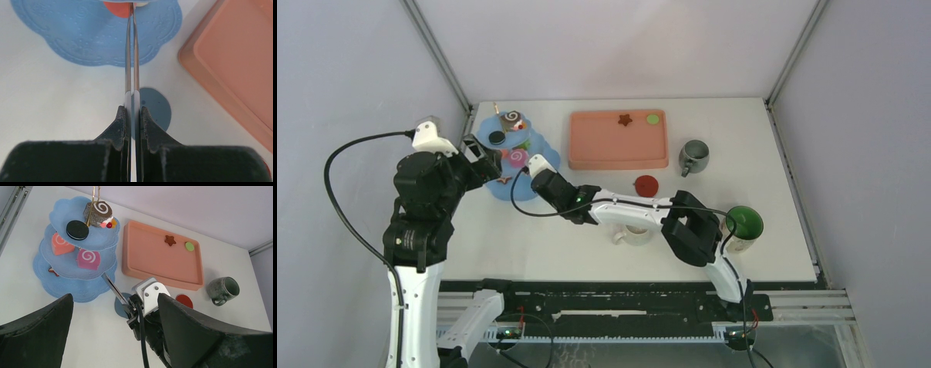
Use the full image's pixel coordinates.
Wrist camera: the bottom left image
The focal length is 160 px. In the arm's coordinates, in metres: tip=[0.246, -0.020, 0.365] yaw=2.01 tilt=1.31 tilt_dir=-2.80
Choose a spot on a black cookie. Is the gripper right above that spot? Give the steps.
Black cookie: pixel (77, 229)
Where the gripper would land: (77, 332)
Gap right in the image ≈ -0.037 m
Gap up in the image ≈ 0.181 m
Image right, in the arm's axes = (cos(yaw), sin(yaw)) = (cos(2.01), sin(2.01)) = (-0.425, 0.905)
Image up, in the arm's axes = (-sin(yaw), cos(yaw)) = (-0.905, -0.425)
Move = gap right × image right + gap up × image up = -0.037 × (-0.425, 0.905) + 0.181 × (-0.905, -0.425) = (-0.148, -0.110) m
Goal = tip + move = (0.246, -0.020) + (-0.148, -0.110) = (0.098, -0.130) m
Length of the move = √((-0.148)² + (-0.110)²) = 0.184 m
Lined up (within 0.02 m)? 0.184 ≥ 0.02, so no
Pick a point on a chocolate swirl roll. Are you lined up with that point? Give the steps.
Chocolate swirl roll: pixel (99, 212)
Where the gripper would land: (77, 332)
Gap right in the image ≈ 0.003 m
Gap up in the image ≈ 0.221 m
Image right, in the arm's axes = (cos(yaw), sin(yaw)) = (cos(2.01), sin(2.01)) = (-0.425, 0.905)
Image up, in the arm's axes = (-sin(yaw), cos(yaw)) = (-0.905, -0.425)
Move = gap right × image right + gap up × image up = 0.003 × (-0.425, 0.905) + 0.221 × (-0.905, -0.425) = (-0.201, -0.091) m
Goal = tip + move = (0.246, -0.020) + (-0.201, -0.091) = (0.045, -0.111) m
Length of the move = √((-0.201)² + (-0.091)²) = 0.221 m
Lined up (within 0.02 m)? 0.221 ≥ 0.02, so no
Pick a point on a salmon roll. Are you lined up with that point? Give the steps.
Salmon roll: pixel (60, 246)
Where the gripper would land: (77, 332)
Gap right in the image ≈ -0.071 m
Gap up in the image ≈ 0.186 m
Image right, in the arm's axes = (cos(yaw), sin(yaw)) = (cos(2.01), sin(2.01)) = (-0.425, 0.905)
Image up, in the arm's axes = (-sin(yaw), cos(yaw)) = (-0.905, -0.425)
Move = gap right × image right + gap up × image up = -0.071 × (-0.425, 0.905) + 0.186 × (-0.905, -0.425) = (-0.138, -0.143) m
Goal = tip + move = (0.246, -0.020) + (-0.138, -0.143) = (0.108, -0.163) m
Length of the move = √((-0.138)² + (-0.143)²) = 0.199 m
Lined up (within 0.02 m)? 0.199 ≥ 0.02, so no
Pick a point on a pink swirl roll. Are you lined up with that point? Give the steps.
Pink swirl roll: pixel (88, 259)
Where the gripper would land: (77, 332)
Gap right in the image ≈ 0.000 m
Gap up in the image ≈ 0.162 m
Image right, in the arm's axes = (cos(yaw), sin(yaw)) = (cos(2.01), sin(2.01)) = (-0.425, 0.905)
Image up, in the arm's axes = (-sin(yaw), cos(yaw)) = (-0.905, -0.425)
Move = gap right × image right + gap up × image up = 0.000 × (-0.425, 0.905) + 0.162 × (-0.905, -0.425) = (-0.147, -0.069) m
Goal = tip + move = (0.246, -0.020) + (-0.147, -0.069) = (0.099, -0.089) m
Length of the move = √((-0.147)² + (-0.069)²) = 0.162 m
Lined up (within 0.02 m)? 0.162 ≥ 0.02, so no
